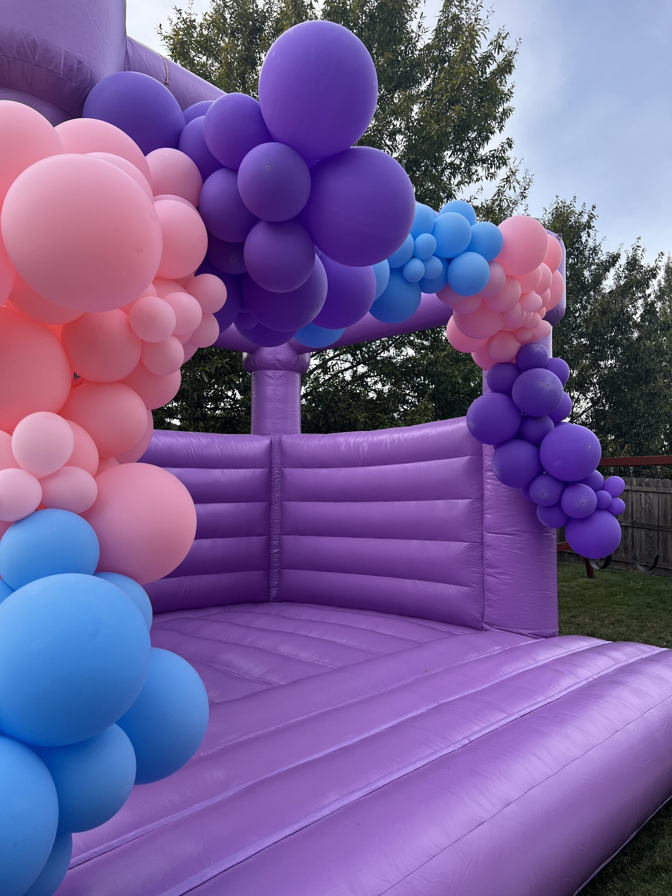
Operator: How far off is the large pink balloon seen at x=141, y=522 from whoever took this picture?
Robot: Roughly 1.976m from the viewpoint.
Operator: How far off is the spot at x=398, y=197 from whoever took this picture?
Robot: Roughly 2.322m from the viewpoint.
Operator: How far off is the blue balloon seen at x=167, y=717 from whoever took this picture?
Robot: Roughly 1.894m from the viewpoint.
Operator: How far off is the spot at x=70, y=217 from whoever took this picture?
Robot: Roughly 1.795m from the viewpoint.
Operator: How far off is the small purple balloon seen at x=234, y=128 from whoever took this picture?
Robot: Roughly 2.390m from the viewpoint.
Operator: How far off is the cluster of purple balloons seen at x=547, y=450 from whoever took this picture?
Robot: Roughly 4.377m from the viewpoint.
